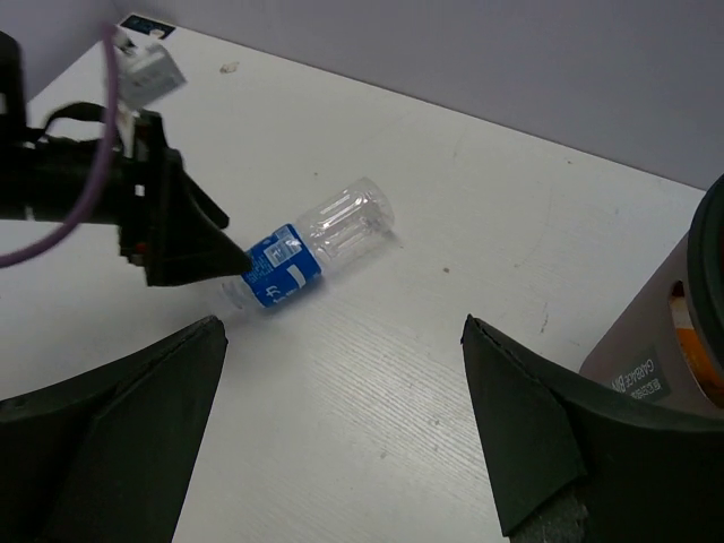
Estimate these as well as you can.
The distance from the gripper fingertips to the blue label at (285, 265) is what? In millimetres, please.
=> That's about 295 mm.
